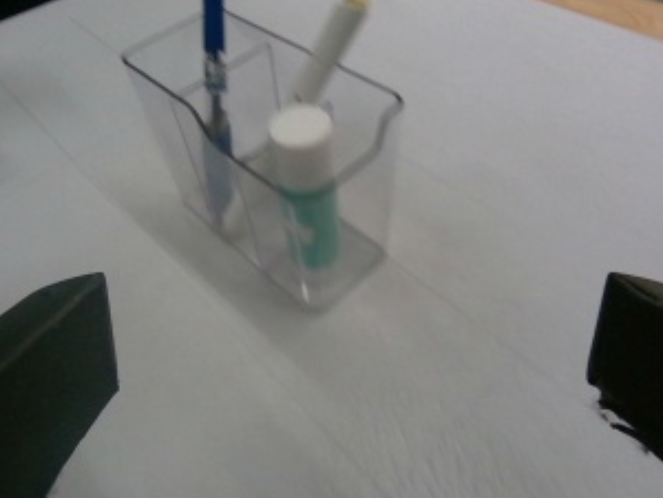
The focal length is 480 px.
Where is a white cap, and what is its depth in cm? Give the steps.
Position in the image: (301, 122)
Opposite edges: (272, 147), (330, 147)
Size in pixels = 330 − 272 = 58 px
Physical size ≈ 2.3 cm
Depth = focal length × physical size / size in pixels = 480 × 2.3 / 58 = 19.0 cm
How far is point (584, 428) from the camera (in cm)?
20.9
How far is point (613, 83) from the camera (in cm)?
34.6
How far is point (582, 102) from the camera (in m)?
0.336
